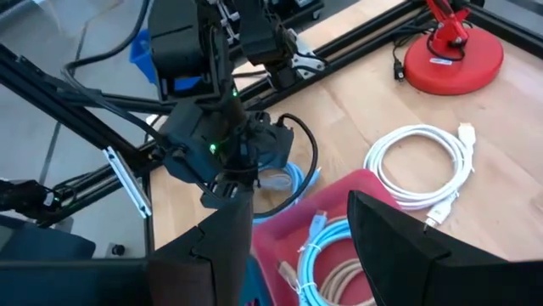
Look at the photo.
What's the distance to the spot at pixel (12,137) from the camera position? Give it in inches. around 116.0in
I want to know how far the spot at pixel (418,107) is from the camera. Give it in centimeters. around 46.6cm
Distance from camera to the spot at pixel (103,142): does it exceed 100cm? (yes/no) no
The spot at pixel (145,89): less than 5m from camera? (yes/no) yes
